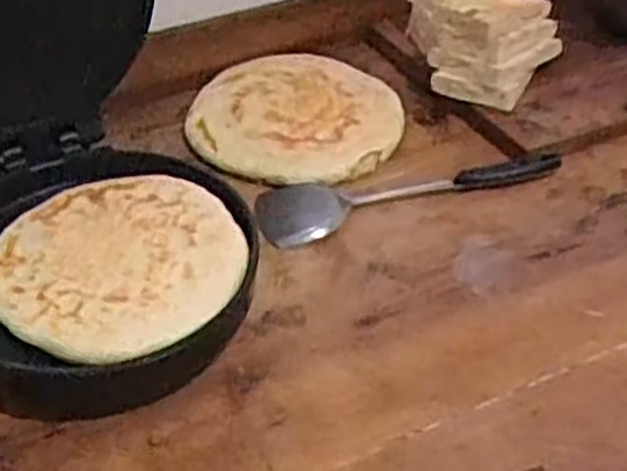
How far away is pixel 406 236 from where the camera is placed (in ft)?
3.083

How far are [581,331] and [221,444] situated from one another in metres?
0.349

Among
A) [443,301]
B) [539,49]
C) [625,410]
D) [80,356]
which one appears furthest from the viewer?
[539,49]

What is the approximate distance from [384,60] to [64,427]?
0.617m

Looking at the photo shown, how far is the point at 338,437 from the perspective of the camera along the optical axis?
0.745m

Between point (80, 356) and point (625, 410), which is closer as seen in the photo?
point (80, 356)

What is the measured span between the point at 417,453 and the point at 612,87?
0.600m

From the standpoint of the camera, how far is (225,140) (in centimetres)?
100.8

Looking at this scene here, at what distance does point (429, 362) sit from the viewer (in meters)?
0.811

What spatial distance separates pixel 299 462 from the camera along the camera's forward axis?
723 millimetres

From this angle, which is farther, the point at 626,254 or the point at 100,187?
the point at 626,254

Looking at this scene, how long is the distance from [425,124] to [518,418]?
40.8 centimetres

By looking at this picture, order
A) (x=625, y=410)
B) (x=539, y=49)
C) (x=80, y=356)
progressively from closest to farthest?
1. (x=80, y=356)
2. (x=625, y=410)
3. (x=539, y=49)

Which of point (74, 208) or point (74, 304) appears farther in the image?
point (74, 208)

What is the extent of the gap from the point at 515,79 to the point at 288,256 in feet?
1.247

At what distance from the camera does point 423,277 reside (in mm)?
887

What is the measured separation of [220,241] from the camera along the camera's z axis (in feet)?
2.616

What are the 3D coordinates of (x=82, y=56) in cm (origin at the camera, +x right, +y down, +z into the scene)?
(-22.9, -17.8, 88.5)

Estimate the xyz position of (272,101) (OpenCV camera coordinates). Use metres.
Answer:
(-0.048, -0.156, 1.058)

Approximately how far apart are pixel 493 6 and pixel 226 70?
1.066 ft

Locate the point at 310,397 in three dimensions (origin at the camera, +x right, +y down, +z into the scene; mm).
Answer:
(-4, 135, 768)

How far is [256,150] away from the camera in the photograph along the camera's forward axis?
996 mm

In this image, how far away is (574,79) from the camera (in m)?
1.133
